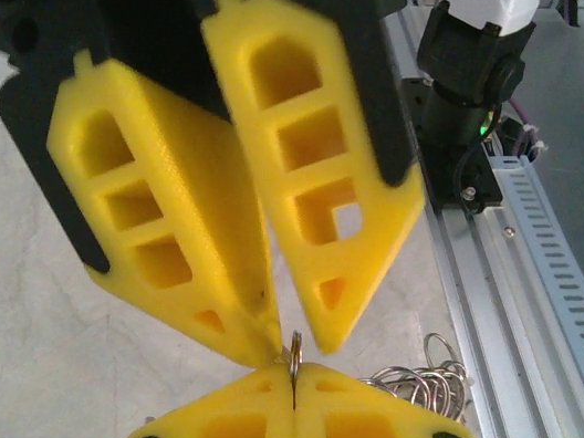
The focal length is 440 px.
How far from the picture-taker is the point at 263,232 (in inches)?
4.19

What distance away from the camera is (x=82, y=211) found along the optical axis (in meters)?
0.079

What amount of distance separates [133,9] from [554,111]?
1.843 feet

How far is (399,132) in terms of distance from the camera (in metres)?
0.064

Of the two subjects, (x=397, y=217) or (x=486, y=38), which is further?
(x=486, y=38)

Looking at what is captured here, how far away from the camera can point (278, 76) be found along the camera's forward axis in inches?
2.78

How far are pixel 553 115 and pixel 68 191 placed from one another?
0.569m

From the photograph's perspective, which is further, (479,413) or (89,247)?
(479,413)

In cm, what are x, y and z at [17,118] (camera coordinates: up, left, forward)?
(1.8, 4.9, 7.6)

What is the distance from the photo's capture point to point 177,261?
87 mm

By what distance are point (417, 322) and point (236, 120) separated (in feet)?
1.051

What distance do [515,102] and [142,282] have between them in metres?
0.553

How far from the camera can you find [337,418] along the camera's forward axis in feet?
0.231

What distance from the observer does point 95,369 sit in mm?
322

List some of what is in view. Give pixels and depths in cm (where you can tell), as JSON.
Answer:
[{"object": "aluminium rail", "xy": [519, 278], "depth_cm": 37.9}, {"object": "keyring", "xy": [295, 346]}]

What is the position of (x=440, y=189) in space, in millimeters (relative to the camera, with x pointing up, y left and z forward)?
(29, -147, 428)

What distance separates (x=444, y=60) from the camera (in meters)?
0.382

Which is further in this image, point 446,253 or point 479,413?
point 446,253
